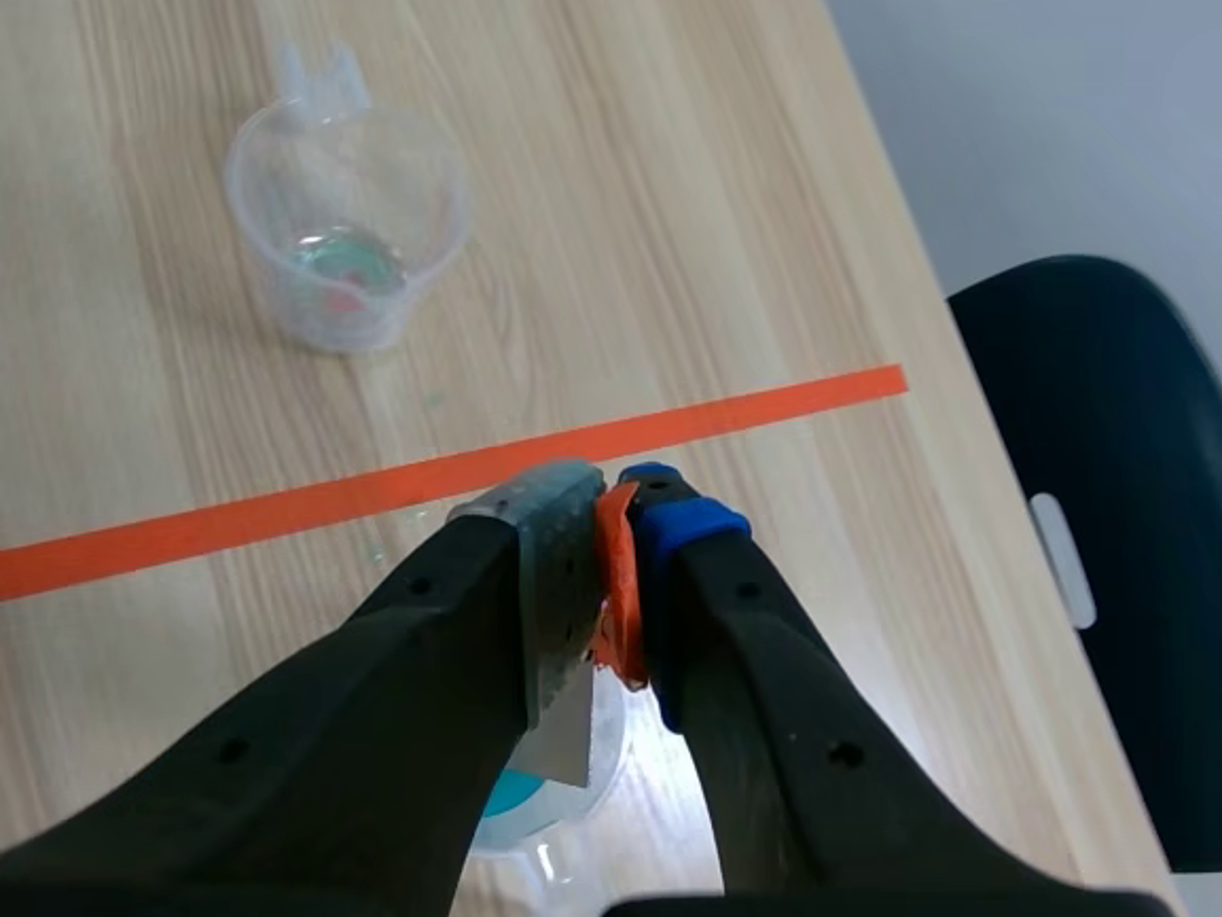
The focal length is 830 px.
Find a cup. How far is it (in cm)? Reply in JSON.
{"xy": [346, 193], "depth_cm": 42.8}
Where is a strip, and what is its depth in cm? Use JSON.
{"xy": [119, 549], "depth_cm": 34.4}
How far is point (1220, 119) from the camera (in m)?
0.910
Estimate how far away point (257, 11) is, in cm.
43.3
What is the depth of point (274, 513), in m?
0.374
